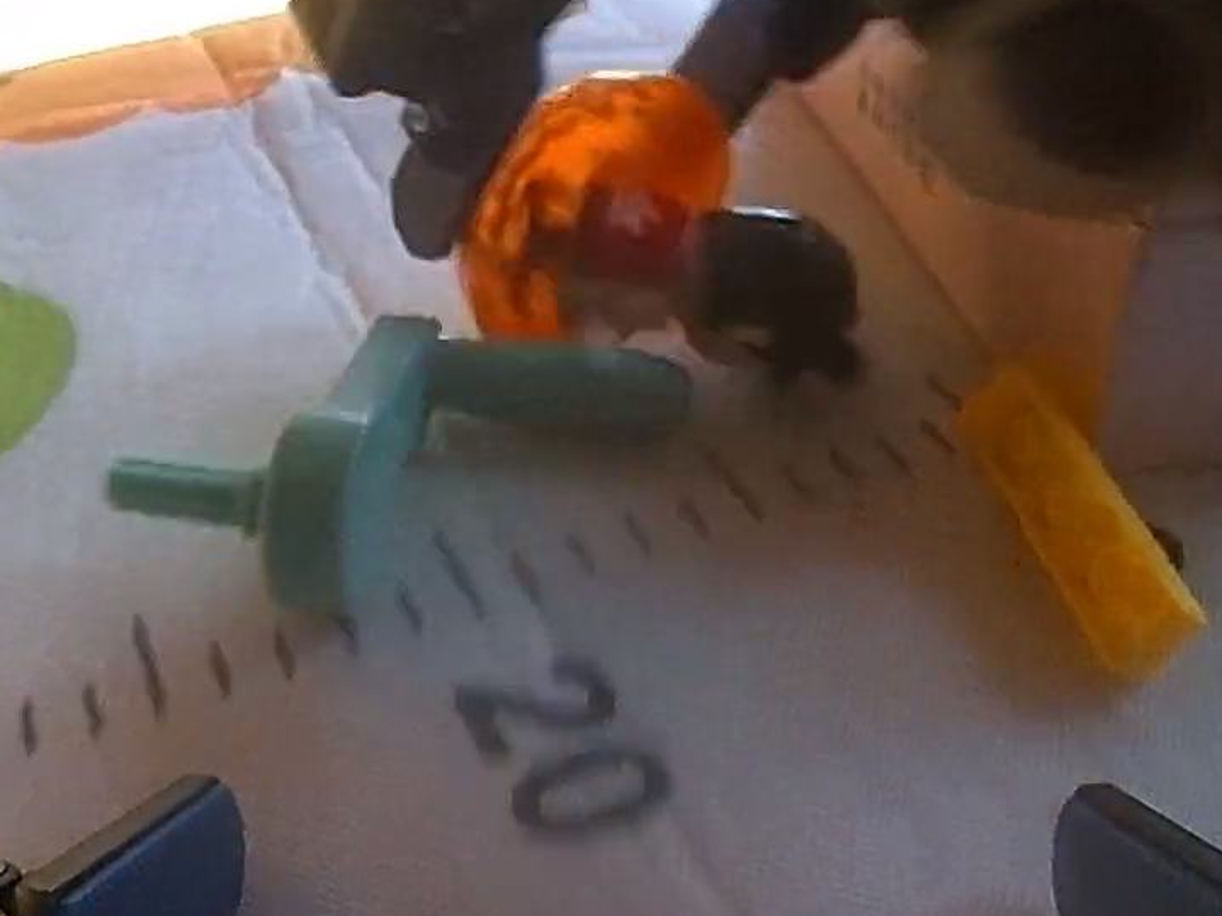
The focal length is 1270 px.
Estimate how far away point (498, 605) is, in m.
0.193
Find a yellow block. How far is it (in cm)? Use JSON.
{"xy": [1134, 609], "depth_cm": 18.0}
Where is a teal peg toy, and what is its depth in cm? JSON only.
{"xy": [322, 502], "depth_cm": 17.5}
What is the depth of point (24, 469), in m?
0.212
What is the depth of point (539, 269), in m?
0.220
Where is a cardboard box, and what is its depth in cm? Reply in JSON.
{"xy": [1182, 349], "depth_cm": 20.7}
